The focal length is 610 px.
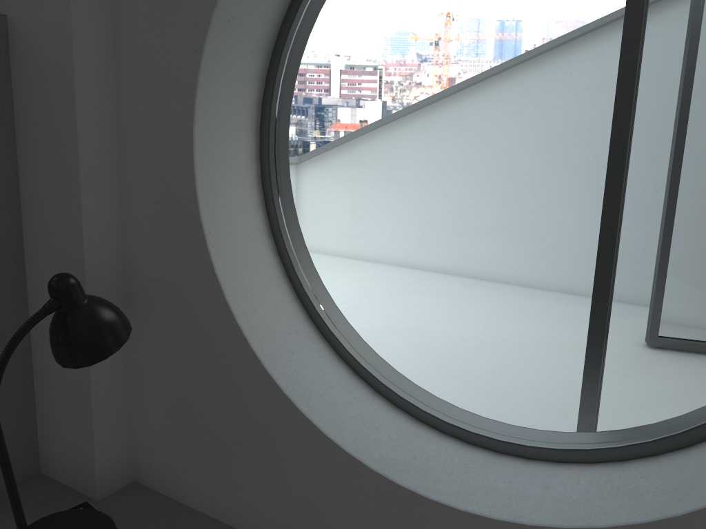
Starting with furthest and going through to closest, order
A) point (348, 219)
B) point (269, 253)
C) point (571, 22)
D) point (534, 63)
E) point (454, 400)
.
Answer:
1. point (571, 22)
2. point (348, 219)
3. point (534, 63)
4. point (454, 400)
5. point (269, 253)

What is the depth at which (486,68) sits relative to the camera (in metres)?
31.6

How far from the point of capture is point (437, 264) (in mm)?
21644

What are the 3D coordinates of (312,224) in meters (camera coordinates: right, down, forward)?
(-1.46, -0.77, 22.13)

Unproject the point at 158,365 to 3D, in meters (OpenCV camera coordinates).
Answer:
(-0.55, 0.34, 1.75)

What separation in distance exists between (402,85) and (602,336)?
1866cm

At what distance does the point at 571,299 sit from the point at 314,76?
1784 cm

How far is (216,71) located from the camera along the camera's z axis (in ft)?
5.08

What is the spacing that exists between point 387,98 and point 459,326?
15867 millimetres

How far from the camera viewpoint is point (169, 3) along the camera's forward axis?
4.97ft

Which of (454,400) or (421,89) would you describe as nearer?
(454,400)

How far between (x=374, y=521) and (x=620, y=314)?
3705cm

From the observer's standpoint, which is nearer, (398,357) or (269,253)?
(269,253)

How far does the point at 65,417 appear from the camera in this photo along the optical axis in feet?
5.90

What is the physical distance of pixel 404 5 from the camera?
31.0m

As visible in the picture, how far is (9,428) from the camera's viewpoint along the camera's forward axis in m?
1.81

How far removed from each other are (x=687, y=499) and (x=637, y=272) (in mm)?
37436

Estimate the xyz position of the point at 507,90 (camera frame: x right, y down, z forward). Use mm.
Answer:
(5199, -5255, 20621)

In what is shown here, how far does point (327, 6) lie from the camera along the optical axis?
30607 millimetres

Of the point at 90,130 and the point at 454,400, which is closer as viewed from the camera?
the point at 90,130

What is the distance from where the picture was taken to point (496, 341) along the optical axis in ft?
64.8

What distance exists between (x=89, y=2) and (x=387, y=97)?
31426mm

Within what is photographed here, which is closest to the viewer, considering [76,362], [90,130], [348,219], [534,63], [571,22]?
[76,362]
